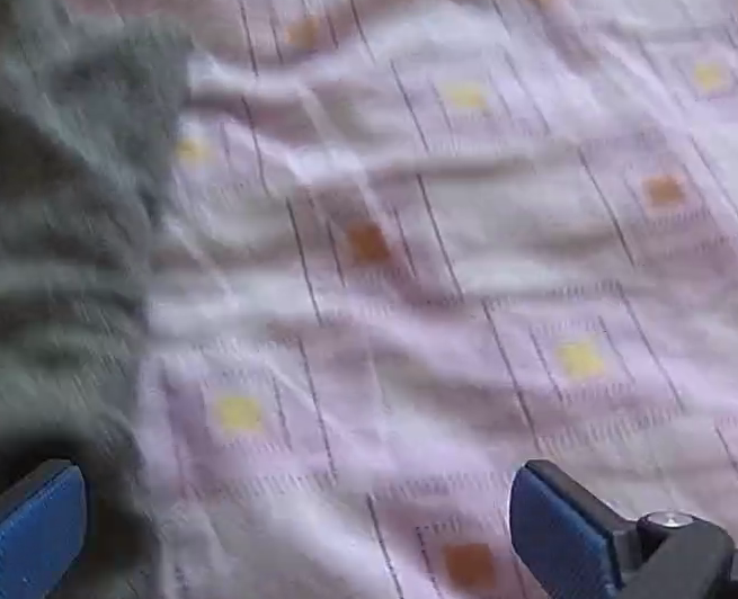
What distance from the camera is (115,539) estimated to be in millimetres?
168

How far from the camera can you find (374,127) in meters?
0.225

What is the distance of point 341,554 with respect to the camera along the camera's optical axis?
0.167 meters

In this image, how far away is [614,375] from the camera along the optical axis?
184mm

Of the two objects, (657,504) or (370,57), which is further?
(370,57)

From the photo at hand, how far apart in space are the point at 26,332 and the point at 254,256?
59 millimetres

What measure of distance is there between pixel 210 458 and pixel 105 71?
0.124 metres

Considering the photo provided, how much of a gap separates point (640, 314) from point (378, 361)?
0.063m

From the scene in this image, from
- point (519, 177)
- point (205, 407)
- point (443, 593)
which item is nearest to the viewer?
point (443, 593)

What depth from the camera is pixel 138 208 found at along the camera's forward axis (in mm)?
205

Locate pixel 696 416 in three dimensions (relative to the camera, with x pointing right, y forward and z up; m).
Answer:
(0.074, 0.177, -0.026)

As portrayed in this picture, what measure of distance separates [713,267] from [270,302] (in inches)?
4.31

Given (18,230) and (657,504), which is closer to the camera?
(657,504)

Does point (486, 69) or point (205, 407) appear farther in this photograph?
point (486, 69)

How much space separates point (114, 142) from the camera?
0.713 ft

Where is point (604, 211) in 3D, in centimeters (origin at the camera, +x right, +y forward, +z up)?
(6.0, 20.7, 2.2)

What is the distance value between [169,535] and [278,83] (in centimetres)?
13.0

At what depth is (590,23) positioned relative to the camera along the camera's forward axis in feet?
0.791

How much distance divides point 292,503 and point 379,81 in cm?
12.2

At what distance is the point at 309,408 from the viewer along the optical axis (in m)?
0.185

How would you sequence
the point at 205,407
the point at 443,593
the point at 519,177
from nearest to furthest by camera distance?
the point at 443,593 < the point at 205,407 < the point at 519,177

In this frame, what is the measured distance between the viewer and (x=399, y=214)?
21.0cm

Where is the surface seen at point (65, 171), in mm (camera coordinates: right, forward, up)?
(-80, 211, 34)
